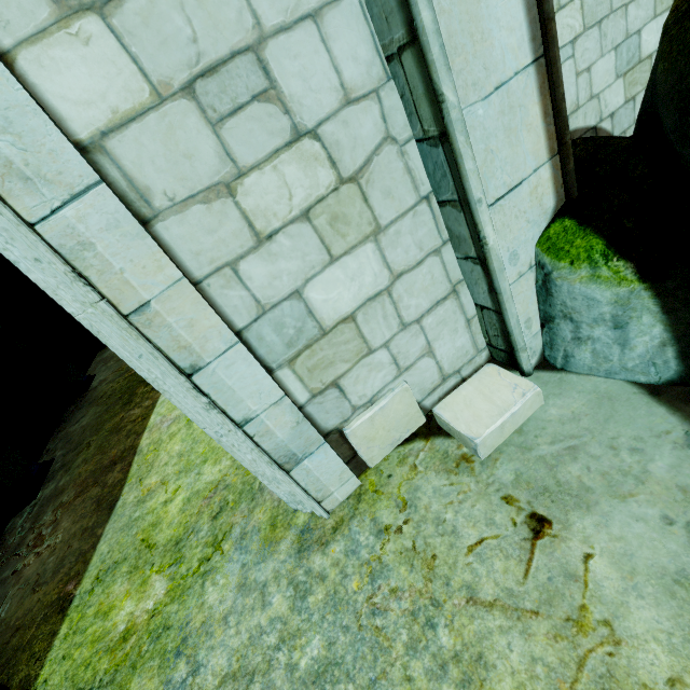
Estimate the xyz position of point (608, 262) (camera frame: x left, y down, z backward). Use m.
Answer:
(-1.44, -0.45, -1.89)

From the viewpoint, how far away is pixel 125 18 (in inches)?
51.6

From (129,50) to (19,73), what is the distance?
39 cm

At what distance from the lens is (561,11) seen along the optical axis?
139 inches

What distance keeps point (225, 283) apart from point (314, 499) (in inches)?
63.2

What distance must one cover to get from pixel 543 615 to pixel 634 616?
13.6 inches

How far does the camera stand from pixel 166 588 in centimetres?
281

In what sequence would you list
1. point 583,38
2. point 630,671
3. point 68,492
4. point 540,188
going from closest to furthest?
point 630,671 < point 540,188 < point 583,38 < point 68,492

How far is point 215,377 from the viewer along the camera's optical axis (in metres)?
1.85

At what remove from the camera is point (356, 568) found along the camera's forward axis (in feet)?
7.11

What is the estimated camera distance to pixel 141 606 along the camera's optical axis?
9.13 ft

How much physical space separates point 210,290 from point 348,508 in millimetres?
1793

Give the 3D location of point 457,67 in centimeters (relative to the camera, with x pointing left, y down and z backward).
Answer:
(-51, -126, -156)

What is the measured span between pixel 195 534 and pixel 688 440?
3614 millimetres

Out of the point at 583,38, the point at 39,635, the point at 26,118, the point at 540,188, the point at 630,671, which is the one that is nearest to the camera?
the point at 26,118

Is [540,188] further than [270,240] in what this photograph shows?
Yes

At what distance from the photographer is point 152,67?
1395 millimetres

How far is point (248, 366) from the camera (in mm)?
1906

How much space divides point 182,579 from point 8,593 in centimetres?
249

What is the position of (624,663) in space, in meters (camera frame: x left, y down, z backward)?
(-1.10, 1.26, -1.36)

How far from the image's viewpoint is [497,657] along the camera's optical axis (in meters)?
1.56

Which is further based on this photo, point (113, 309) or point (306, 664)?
point (306, 664)

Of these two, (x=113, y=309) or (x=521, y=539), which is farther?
(x=521, y=539)
